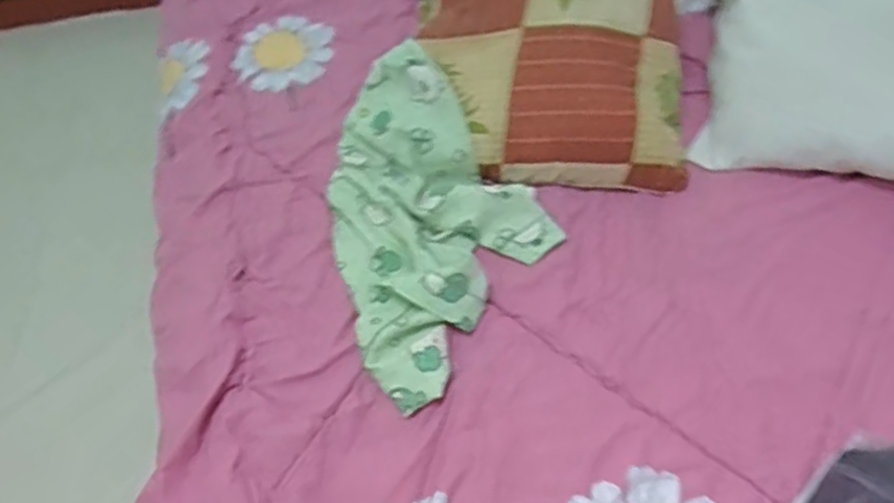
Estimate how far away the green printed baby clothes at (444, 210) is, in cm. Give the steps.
Opposite edges: (413, 41), (406, 415)
Real span ≈ 42.2 cm
Apparent span = sqrt((413 - 406)^2 + (415 - 41)^2) = 374 px
Focal length ≈ 760 px
Distance from the camera = focal length * real span / apparent span = 760 * 42.2 / 374 = 85.8 cm
